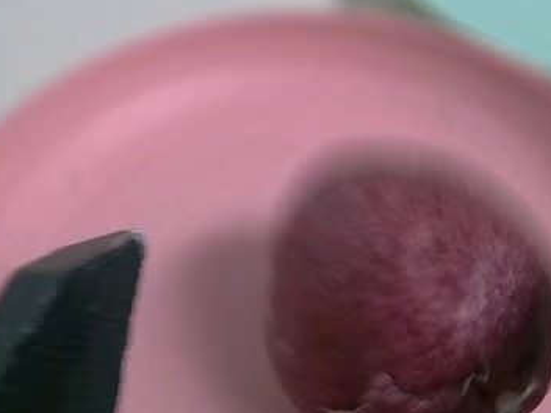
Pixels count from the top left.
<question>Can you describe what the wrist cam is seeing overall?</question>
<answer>A dark reddish-purple, roundish object with a streaky surface sits on a pink plate at the lower right. A black gripper finger comes in from the lower left. The background past the rim is pale grey and teal, with a blurry greenish thing at the top edge.</answer>
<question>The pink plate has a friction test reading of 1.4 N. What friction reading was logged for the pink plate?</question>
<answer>The pink plate's friction reading is 1.4 N.</answer>
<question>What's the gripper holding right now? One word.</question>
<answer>Nothing</answer>
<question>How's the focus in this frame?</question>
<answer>It's soft overall, with the background and plate rim noticeably blurred.</answer>
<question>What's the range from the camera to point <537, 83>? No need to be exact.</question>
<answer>About 0.20 metres</answer>
